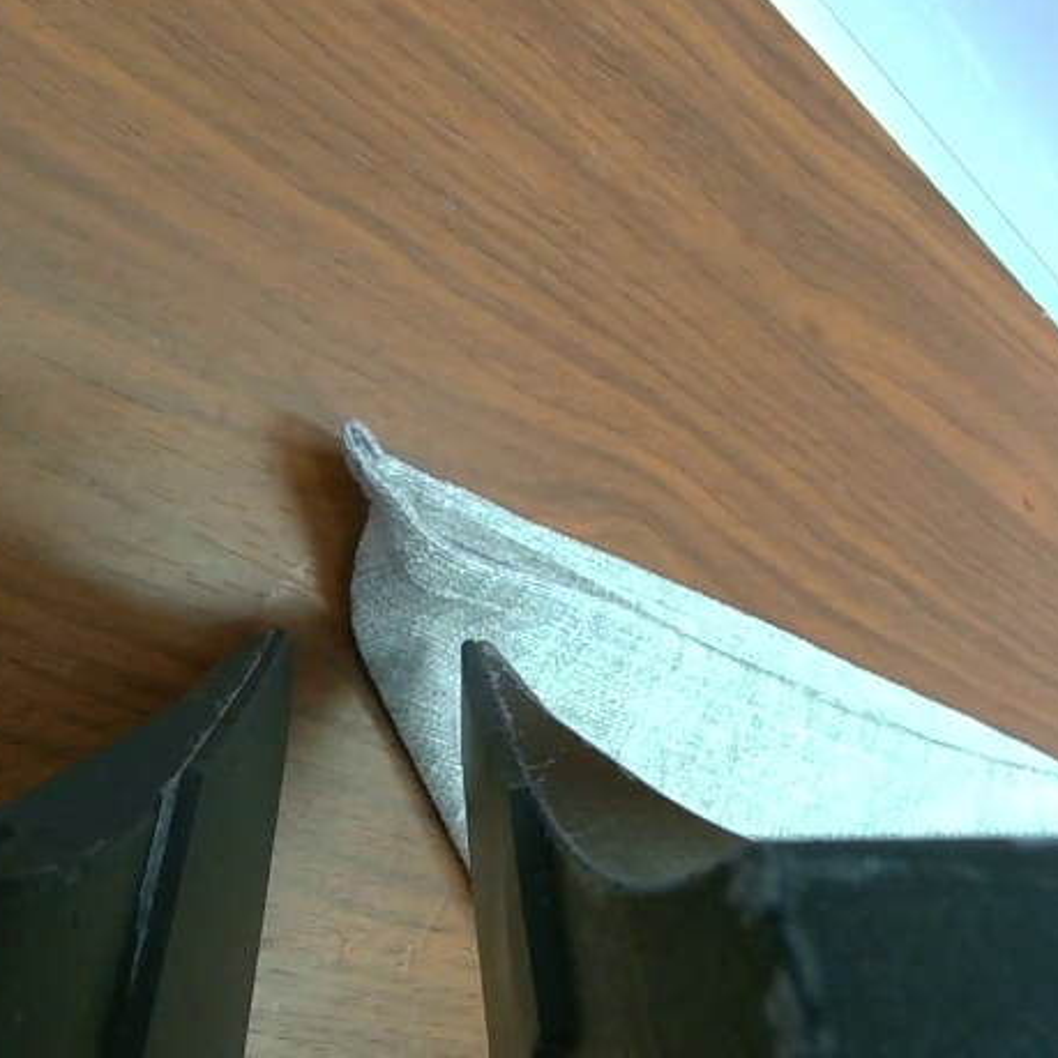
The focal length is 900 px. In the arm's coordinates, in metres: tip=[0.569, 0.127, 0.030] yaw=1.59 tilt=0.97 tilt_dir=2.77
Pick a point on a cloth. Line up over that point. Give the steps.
Cloth: at (780, 741)
Spot straight below the gripper: (341, 651)
Offset right in the picture ≈ 0.116 m
Offset up in the picture ≈ -0.029 m
Picture right, in the arm's axes = (cos(yaw), sin(yaw)) = (cos(1.59), sin(1.59)) = (-0.019, 1.000)
Picture up, in the arm's axes = (-sin(yaw), cos(yaw)) = (-1.000, -0.019)
Move = offset right × picture right + offset up × picture up = 0.116 × (-0.019, 1.000) + (-0.029) × (-1.000, -0.019) = (0.027, 0.117) m
Goal = tip + move = (0.569, 0.127) + (0.027, 0.117) = (0.596, 0.244) m
Distance to move = √(0.027² + 0.117²) = 0.120 m
Lined up already (within 0.02 m)? 0.120 ≥ 0.02, so no
